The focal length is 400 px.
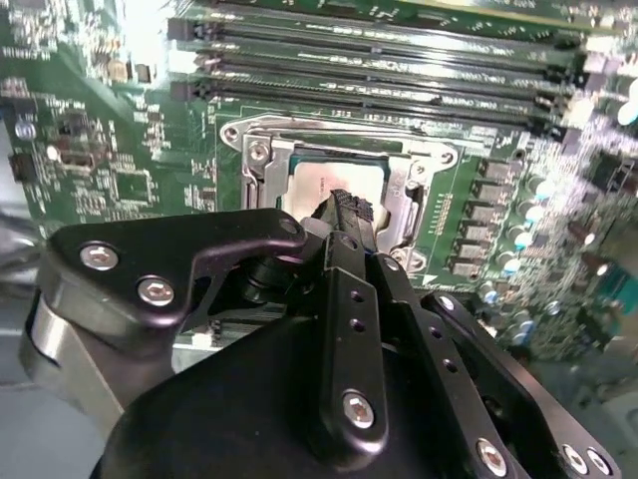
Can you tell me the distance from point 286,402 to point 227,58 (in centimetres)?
13.1

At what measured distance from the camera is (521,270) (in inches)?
8.07

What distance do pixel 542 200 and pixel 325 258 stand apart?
0.129 m

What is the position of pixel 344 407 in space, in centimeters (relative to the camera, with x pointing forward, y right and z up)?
(6.1, 0.4, -2.6)

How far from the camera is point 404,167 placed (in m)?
0.167

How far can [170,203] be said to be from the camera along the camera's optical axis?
185 millimetres

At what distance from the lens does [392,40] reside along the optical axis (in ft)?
0.487

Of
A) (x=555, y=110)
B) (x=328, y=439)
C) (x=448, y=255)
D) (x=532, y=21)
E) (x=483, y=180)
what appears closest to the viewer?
(x=328, y=439)

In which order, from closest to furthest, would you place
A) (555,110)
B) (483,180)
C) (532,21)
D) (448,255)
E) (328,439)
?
(328,439), (532,21), (555,110), (483,180), (448,255)

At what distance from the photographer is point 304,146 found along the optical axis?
0.167 metres

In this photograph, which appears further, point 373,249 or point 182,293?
point 373,249

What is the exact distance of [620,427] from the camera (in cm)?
17.7

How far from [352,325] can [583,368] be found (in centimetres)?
21.8

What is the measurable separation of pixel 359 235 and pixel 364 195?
0.039 meters

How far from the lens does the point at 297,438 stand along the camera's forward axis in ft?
0.199

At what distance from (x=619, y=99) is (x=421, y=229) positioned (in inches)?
3.74

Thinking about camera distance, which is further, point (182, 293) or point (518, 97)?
point (518, 97)

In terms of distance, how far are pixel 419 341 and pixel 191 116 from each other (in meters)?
0.130

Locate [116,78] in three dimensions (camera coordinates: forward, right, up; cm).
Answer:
(15.5, -7.9, 6.3)

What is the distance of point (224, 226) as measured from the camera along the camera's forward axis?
0.319 feet

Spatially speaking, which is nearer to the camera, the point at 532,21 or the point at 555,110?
the point at 532,21

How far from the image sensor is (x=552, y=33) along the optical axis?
132mm

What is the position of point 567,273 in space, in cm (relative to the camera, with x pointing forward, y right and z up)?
(20.6, 13.2, -1.9)
